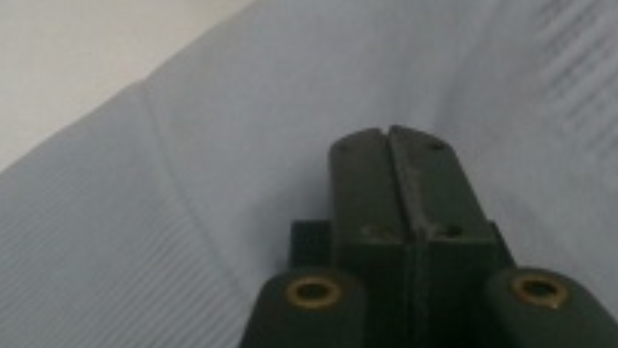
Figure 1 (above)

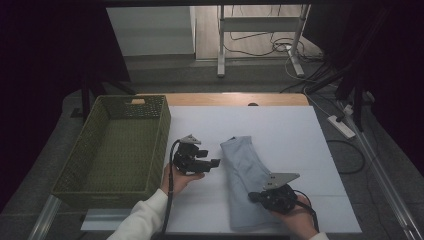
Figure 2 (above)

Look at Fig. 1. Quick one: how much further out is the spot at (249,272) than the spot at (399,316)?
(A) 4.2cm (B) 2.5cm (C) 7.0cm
(A)
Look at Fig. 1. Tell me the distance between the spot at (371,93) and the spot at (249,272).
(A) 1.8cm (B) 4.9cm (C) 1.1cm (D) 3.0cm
(B)
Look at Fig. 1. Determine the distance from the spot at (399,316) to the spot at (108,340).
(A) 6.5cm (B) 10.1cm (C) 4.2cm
(A)
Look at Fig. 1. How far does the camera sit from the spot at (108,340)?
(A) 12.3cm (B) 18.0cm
(A)
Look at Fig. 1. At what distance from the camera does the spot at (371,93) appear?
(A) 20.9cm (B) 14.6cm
(B)
